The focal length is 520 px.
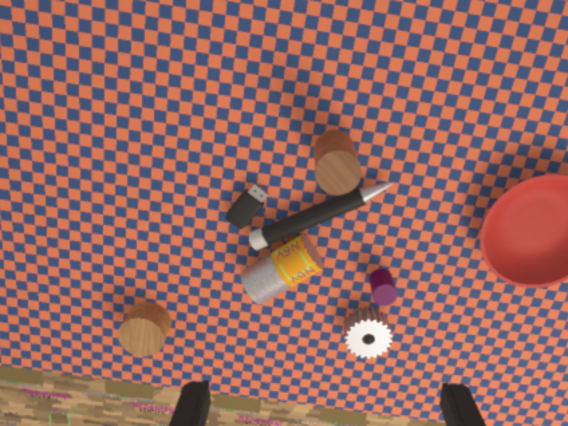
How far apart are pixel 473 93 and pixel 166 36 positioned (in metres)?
0.229

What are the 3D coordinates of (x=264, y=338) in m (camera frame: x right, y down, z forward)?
(-0.018, 0.115, 0.479)

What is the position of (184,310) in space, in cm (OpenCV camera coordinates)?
(-8.9, 8.7, 47.0)

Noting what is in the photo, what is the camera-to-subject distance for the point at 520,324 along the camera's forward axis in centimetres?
46.2

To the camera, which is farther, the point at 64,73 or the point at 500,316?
the point at 500,316

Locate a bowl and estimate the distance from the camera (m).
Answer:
[543,231], 0.423 m

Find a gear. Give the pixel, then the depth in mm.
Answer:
(367,332), 448 mm

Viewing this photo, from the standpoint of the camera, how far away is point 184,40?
15.08 inches

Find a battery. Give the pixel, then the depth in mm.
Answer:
[281,269], 415 mm

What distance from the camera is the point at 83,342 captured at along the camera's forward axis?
0.488 meters

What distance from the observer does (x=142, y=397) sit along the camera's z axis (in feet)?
5.091

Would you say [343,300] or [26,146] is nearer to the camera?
[26,146]

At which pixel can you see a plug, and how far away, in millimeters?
[247,206], 420 millimeters

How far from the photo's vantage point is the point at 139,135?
411mm

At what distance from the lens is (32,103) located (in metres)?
0.406

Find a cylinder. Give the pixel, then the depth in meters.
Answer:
(336, 162), 0.350 meters

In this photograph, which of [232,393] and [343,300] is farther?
[232,393]

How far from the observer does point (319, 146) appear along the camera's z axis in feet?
1.242

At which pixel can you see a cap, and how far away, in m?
[382,287], 0.422 m

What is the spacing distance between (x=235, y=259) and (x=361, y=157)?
0.452ft

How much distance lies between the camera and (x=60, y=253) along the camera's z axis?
45.4 cm

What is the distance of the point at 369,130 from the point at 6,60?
0.274 m

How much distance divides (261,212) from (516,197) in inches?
8.08
